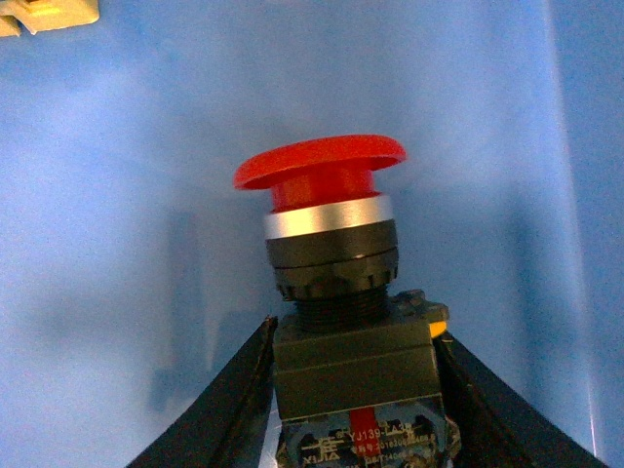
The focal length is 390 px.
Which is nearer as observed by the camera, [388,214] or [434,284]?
[388,214]

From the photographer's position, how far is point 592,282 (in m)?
0.103

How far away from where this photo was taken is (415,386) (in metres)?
0.074

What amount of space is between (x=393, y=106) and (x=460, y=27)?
30 mm

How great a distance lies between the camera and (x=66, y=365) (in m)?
0.107

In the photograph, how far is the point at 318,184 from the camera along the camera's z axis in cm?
8.0

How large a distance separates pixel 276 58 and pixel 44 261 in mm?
87

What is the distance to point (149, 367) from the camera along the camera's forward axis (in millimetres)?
106

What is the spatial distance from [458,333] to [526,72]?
7.6 centimetres

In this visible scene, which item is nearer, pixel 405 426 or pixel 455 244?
pixel 405 426

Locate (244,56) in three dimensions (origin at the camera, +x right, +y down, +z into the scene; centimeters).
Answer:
(-1.9, -5.2, 11.0)

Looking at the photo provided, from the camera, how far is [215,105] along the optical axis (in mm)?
110

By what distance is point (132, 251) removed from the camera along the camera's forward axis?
4.25 inches

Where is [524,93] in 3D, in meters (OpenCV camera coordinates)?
(0.060, -0.041, 0.109)

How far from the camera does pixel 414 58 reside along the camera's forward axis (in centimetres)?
11.0

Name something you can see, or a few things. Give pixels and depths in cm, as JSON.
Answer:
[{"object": "button", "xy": [331, 245], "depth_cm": 7.8}]

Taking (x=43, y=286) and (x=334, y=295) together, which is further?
(x=43, y=286)

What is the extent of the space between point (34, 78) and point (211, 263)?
74mm
